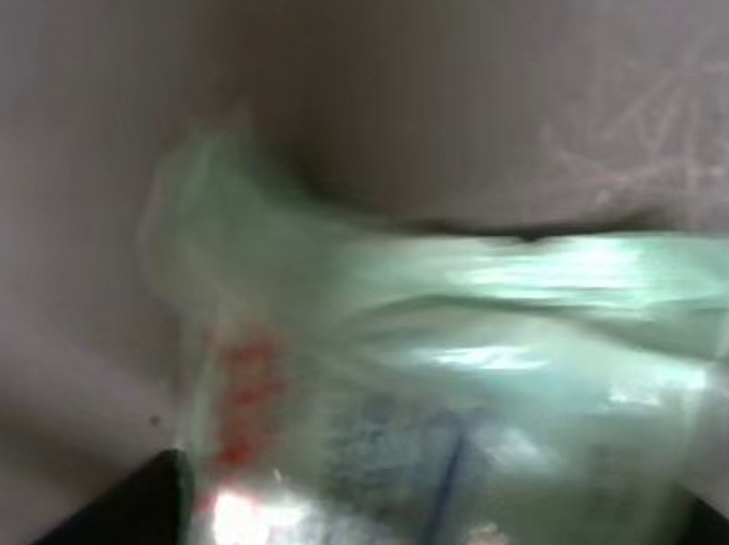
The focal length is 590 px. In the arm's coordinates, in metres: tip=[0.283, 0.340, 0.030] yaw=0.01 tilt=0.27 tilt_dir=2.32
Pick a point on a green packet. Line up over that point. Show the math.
Green packet: pixel (462, 398)
Where the gripper would land: (384, 483)
Offset right in the image: about 0.012 m
Offset up in the image: about 0.016 m
Image right, in the arm's axes = (cos(yaw), sin(yaw)) = (cos(0.01), sin(0.01)) = (1.000, 0.010)
Image up, in the arm's axes = (-sin(yaw), cos(yaw)) = (-0.010, 1.000)
Move = offset right * image right + offset up * image up = 0.012 * (1.000, 0.010) + 0.016 * (-0.010, 1.000) = (0.012, 0.016) m
Target = tip + move = (0.283, 0.340) + (0.012, 0.016) = (0.295, 0.356) m
Length of the move = sqrt(0.012^2 + 0.016^2) = 0.02000 m
Lined up already (within 0.02 m)? 0.02000 >= 0.02, so no
